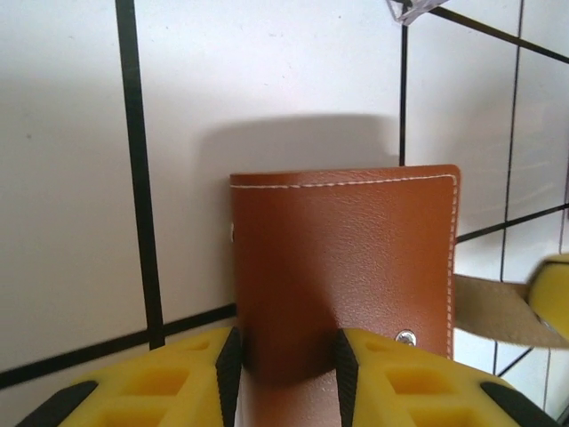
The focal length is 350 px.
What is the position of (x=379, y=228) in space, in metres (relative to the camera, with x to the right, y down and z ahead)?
(0.026, 0.003, 0.095)

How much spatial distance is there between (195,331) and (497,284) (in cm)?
9.8

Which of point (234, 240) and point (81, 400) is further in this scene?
point (234, 240)

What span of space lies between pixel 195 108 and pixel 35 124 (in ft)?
0.113

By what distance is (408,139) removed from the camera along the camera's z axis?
0.140 metres

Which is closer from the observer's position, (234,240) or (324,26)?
(234,240)

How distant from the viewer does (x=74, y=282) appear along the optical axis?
77 millimetres

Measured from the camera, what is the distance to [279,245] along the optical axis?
8.2cm

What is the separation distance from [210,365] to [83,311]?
0.033 metres

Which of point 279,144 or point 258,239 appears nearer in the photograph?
point 258,239

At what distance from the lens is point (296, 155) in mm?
109

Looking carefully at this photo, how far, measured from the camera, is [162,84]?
0.083 metres

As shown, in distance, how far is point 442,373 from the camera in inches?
2.63

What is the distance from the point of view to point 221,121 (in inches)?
3.65

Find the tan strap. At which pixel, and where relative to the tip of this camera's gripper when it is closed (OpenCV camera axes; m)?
(494, 309), offset (0.069, -0.003, 0.022)

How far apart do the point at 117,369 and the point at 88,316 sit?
0.058 feet

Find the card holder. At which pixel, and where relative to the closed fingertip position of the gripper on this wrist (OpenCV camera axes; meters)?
[356,258], offset (0.018, -0.023, -0.001)

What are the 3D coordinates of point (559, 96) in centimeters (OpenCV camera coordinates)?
(18.2, -7.8, 22.9)

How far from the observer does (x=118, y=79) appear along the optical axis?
0.077m
